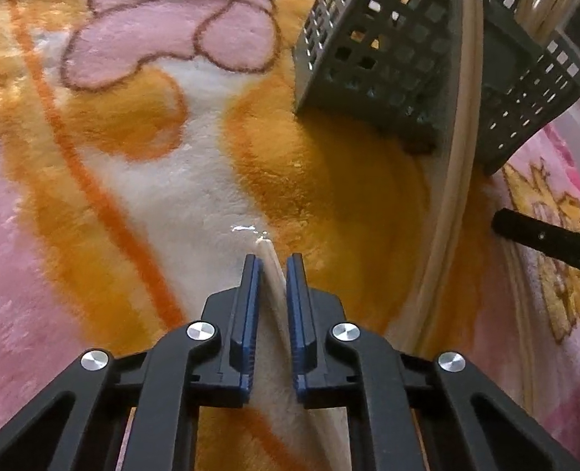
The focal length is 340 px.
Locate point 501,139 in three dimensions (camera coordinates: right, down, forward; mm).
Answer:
(155, -63, 208)

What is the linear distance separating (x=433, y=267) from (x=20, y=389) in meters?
0.158

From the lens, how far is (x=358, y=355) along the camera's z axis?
0.250 ft

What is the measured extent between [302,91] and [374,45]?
1.82 inches

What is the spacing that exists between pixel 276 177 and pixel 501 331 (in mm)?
164

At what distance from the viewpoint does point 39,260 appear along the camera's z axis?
0.324 ft

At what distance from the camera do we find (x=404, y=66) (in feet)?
0.514

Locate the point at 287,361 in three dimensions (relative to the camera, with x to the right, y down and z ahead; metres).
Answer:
(0.000, 0.048, 0.124)

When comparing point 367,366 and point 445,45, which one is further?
point 445,45

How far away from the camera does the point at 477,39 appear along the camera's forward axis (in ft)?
0.361

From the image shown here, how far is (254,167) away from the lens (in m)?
0.151

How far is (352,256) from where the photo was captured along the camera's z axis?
0.505ft

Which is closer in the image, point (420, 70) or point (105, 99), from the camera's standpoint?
point (105, 99)

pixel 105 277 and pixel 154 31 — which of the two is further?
pixel 154 31

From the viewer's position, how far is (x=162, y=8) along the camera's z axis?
0.565 feet

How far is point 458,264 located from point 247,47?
7.14 inches

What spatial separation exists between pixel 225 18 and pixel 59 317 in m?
0.200

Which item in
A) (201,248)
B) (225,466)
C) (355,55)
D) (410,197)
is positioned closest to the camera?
(225,466)

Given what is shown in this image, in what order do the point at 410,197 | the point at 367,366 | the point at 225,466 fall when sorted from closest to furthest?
the point at 367,366
the point at 225,466
the point at 410,197

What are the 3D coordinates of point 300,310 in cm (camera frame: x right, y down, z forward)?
(0.3, 2.0, 9.1)

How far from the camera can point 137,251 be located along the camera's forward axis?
117mm

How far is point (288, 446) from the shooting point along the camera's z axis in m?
0.110

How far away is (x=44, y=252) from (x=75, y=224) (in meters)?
0.016
